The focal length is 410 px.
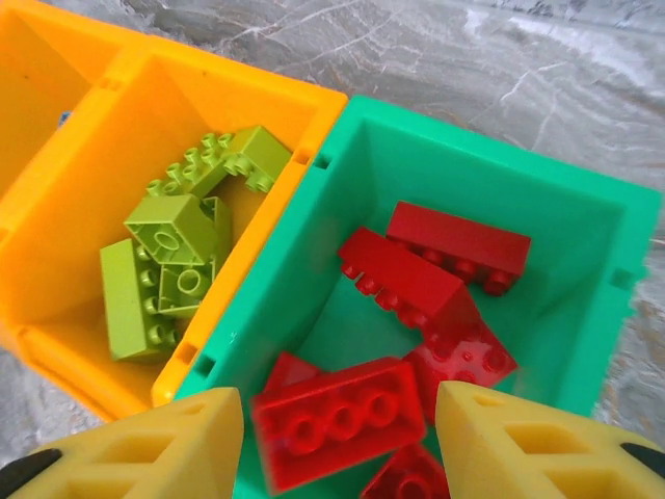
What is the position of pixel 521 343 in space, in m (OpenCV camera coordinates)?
(0.088, 0.044, 0.189)

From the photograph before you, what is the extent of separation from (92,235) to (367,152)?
0.15 m

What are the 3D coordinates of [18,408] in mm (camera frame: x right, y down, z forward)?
(-187, 94, 239)

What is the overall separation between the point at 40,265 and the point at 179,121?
0.349 feet

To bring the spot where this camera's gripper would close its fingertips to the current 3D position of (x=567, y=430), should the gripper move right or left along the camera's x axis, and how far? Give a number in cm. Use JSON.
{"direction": "right", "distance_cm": 3.8}

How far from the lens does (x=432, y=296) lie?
0.532ft

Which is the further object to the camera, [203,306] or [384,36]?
[384,36]

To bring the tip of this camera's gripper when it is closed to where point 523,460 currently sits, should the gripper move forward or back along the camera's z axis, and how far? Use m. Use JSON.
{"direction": "back", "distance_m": 0.035}

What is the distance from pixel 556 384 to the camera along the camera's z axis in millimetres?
127

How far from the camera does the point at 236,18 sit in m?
0.32

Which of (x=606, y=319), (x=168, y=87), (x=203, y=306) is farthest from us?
(x=168, y=87)

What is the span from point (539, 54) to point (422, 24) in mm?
81

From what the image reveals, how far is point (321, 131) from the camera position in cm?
17.0

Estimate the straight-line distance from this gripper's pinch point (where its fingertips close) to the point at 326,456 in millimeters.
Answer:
71

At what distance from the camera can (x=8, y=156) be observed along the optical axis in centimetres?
27.5

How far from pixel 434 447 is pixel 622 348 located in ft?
0.33

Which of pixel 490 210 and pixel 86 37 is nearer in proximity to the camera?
pixel 490 210

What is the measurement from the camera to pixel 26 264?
19.1 cm

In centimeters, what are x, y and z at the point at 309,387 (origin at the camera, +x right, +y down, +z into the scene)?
(-1.0, 5.3, 15.8)

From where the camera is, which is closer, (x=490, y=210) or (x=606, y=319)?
(x=606, y=319)

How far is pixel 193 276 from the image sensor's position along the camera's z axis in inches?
8.56

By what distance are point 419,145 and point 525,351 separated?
0.10 m

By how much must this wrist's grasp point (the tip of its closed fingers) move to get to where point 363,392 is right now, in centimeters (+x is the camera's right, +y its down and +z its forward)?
(1.0, 2.0, 6.5)

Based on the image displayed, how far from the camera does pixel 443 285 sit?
16.3 cm

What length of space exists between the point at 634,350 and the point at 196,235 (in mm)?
218

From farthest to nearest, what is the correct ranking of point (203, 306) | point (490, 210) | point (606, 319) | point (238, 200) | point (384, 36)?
point (384, 36)
point (238, 200)
point (490, 210)
point (203, 306)
point (606, 319)

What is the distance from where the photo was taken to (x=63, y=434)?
0.747 ft
